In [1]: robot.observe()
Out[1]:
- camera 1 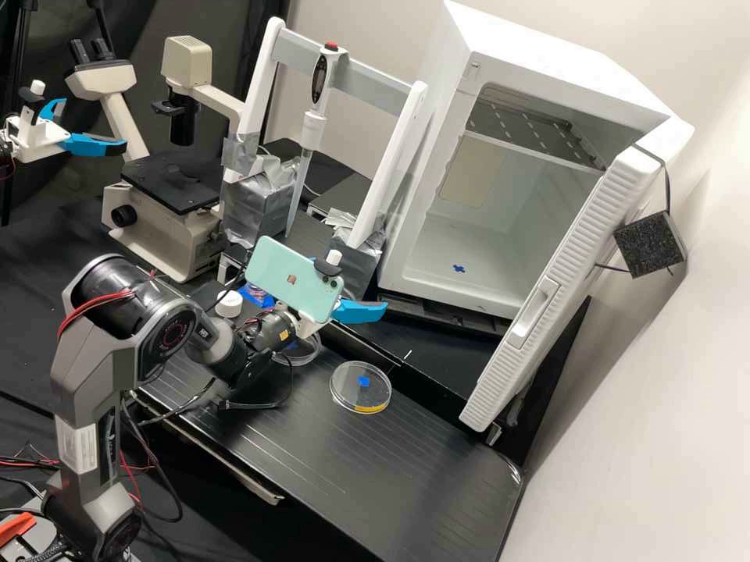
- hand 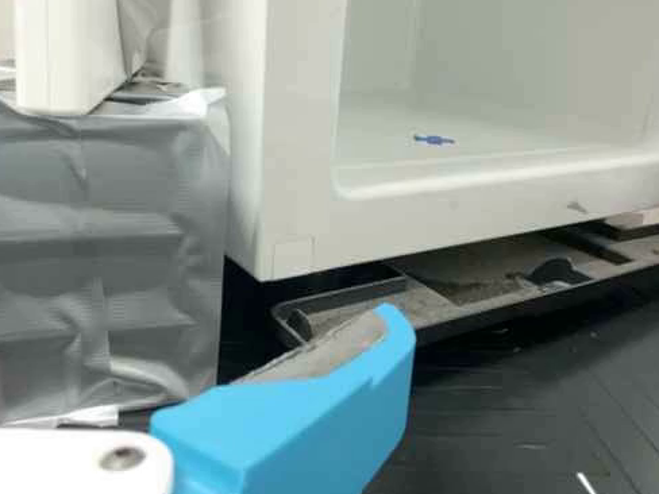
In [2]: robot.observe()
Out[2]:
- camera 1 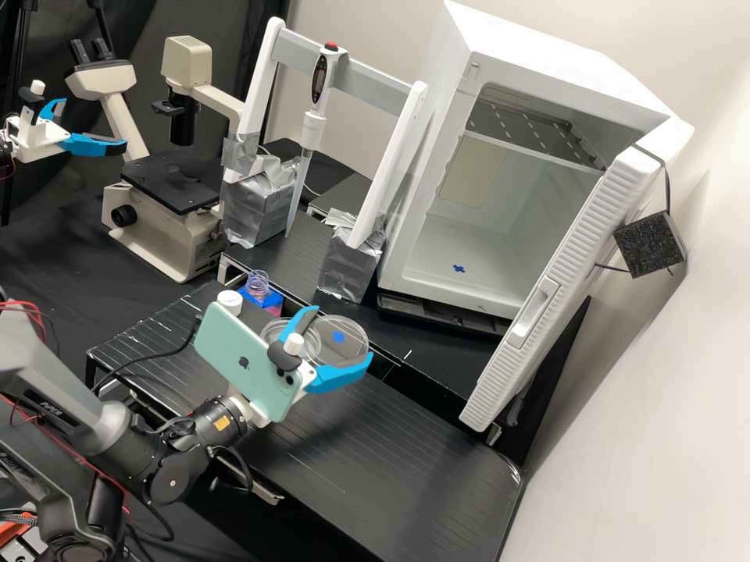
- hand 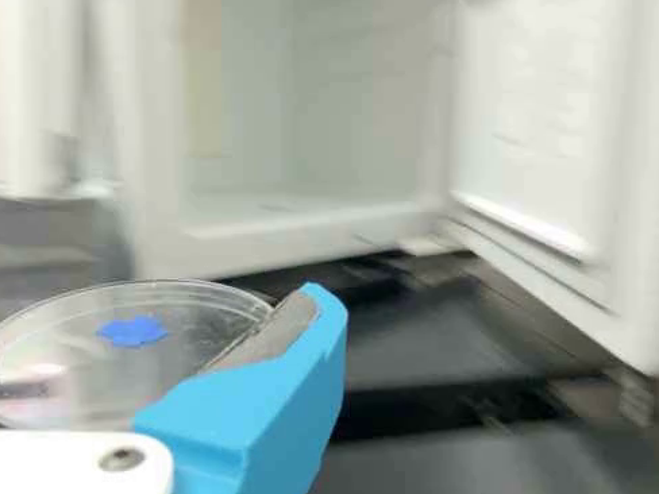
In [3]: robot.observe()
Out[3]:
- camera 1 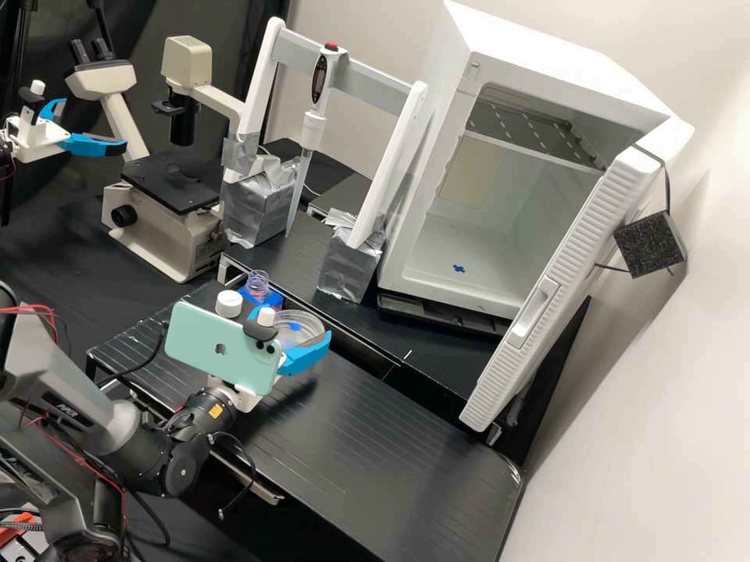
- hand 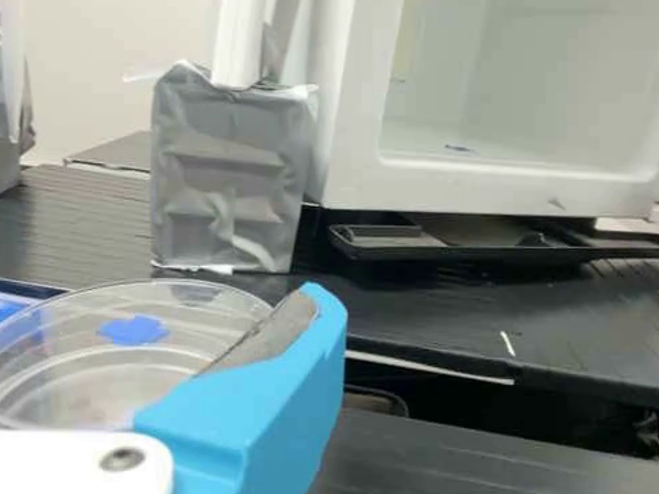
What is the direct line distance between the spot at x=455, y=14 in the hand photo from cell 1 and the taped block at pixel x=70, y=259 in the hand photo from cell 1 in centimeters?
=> Straight line: 42.7 centimetres.
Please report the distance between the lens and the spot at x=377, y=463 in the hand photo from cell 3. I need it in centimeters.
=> Depth: 21.1 centimetres.
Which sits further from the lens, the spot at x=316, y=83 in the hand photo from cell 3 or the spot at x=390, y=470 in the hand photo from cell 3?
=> The spot at x=316, y=83 in the hand photo from cell 3, I'd say.
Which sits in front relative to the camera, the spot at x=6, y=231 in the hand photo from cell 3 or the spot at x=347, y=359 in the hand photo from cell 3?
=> That would be the spot at x=347, y=359 in the hand photo from cell 3.
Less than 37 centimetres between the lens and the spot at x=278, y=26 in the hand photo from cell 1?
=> Yep
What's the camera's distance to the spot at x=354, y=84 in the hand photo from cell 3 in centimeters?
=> Depth: 36.2 centimetres.
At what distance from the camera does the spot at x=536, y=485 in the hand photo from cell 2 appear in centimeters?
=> Somewhere near 24.4 centimetres.
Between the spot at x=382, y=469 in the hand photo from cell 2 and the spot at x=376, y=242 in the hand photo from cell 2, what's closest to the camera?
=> Should be the spot at x=382, y=469 in the hand photo from cell 2.
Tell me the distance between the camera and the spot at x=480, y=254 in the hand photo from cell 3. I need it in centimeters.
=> Close to 39.6 centimetres.
